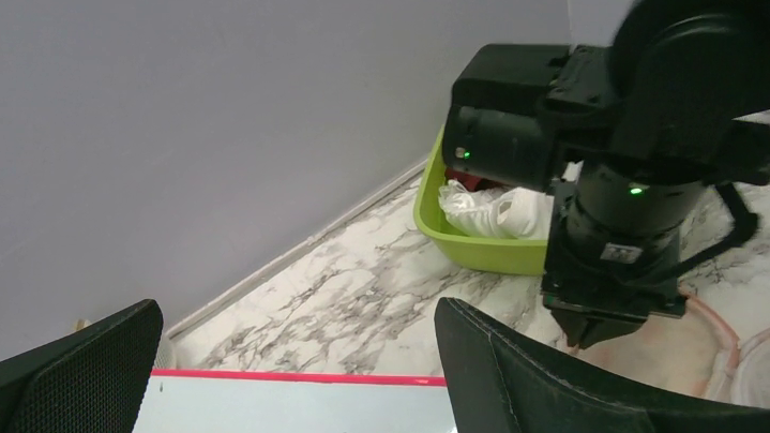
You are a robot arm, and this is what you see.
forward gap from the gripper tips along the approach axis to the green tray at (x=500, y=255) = 0.234 metres.
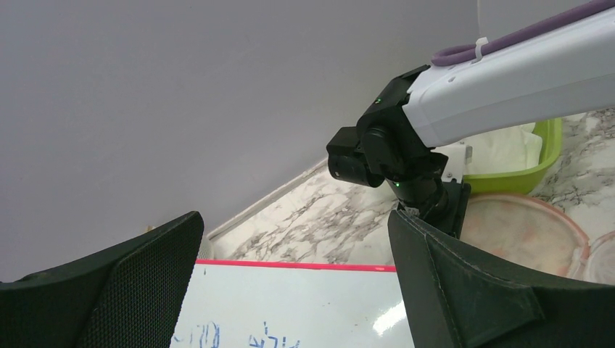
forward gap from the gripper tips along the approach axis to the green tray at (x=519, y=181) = 0.195 metres.
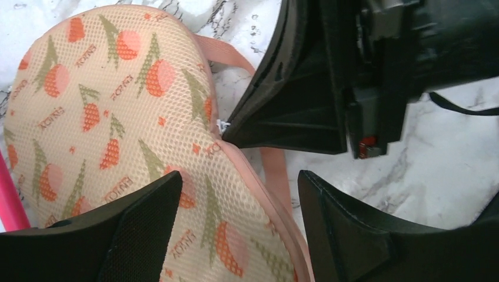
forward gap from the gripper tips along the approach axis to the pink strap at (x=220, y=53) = 0.129 metres.
